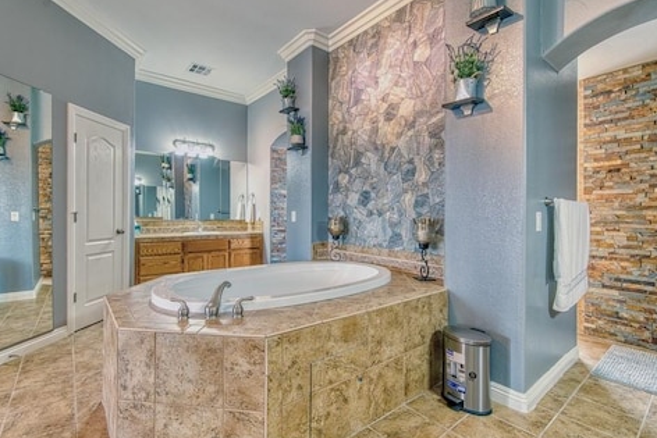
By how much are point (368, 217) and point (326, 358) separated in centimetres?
182

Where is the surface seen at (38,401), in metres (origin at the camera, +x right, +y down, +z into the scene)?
(-1.73, 1.08, 1.94)

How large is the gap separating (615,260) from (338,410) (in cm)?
300

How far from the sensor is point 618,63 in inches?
118

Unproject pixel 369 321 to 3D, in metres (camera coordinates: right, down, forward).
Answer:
(0.21, 0.54, 1.80)

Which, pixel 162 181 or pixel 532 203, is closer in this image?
pixel 532 203

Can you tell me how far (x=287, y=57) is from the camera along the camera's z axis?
3831 millimetres

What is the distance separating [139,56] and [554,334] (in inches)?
188

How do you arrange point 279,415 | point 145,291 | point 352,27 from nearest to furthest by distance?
point 279,415 → point 145,291 → point 352,27

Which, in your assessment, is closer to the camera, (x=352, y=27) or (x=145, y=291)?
(x=145, y=291)

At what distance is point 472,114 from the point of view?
2.21m

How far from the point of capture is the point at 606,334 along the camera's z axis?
10.6 ft

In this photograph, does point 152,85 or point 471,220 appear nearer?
point 471,220

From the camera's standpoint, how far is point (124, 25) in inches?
128

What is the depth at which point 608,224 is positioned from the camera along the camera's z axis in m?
3.21

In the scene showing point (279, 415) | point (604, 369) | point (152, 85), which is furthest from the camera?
point (152, 85)

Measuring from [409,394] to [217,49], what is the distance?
12.6ft

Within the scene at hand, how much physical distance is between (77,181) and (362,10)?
3.06 meters

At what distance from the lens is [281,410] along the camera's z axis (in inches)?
57.2

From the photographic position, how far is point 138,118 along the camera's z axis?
14.0 ft

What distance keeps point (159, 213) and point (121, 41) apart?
211cm

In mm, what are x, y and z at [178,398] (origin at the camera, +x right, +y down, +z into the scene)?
(-638, 758, 1412)

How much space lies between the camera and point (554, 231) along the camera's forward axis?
2.25 metres
